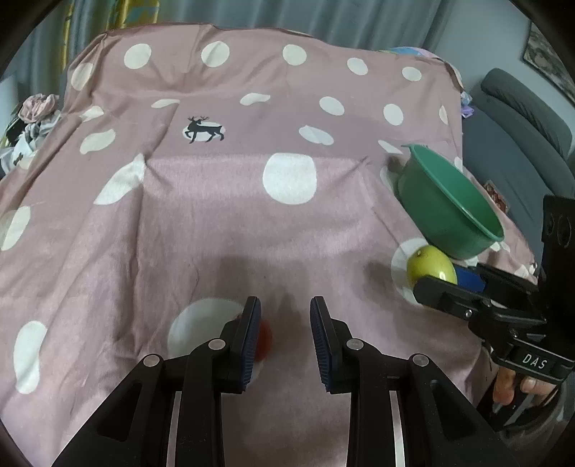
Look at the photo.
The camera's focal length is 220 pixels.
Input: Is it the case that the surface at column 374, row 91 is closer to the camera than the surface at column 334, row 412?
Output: No.
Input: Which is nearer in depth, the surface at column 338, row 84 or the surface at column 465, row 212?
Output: The surface at column 465, row 212.
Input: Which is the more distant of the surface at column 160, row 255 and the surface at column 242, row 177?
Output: The surface at column 242, row 177.
